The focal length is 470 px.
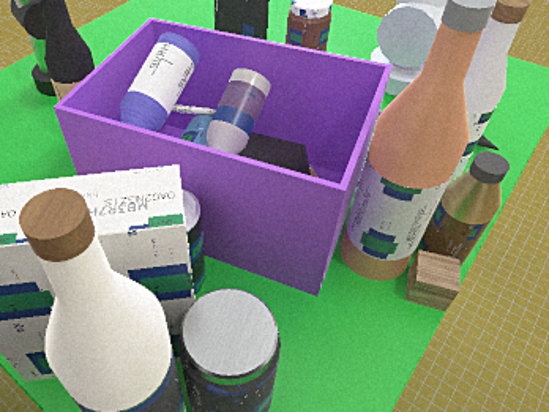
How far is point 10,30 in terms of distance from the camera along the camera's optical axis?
2.150 metres

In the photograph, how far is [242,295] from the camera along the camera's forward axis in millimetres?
367

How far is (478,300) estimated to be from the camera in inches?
52.67

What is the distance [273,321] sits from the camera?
0.355 meters

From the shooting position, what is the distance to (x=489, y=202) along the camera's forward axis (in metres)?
0.479

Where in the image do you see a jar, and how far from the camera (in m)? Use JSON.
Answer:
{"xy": [229, 360], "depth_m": 0.331}

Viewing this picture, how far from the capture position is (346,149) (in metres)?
0.620

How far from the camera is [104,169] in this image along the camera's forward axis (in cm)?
49.6

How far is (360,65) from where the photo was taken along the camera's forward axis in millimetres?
531

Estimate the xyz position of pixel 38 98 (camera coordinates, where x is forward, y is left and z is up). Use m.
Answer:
(0.729, 0.392, 0.178)

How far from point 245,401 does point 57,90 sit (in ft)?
1.506

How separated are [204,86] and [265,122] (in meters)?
0.096

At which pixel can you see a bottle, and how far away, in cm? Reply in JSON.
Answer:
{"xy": [160, 82], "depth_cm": 49.7}

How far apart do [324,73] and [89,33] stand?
0.556 metres

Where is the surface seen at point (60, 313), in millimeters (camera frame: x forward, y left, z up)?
(238, 115, -58)
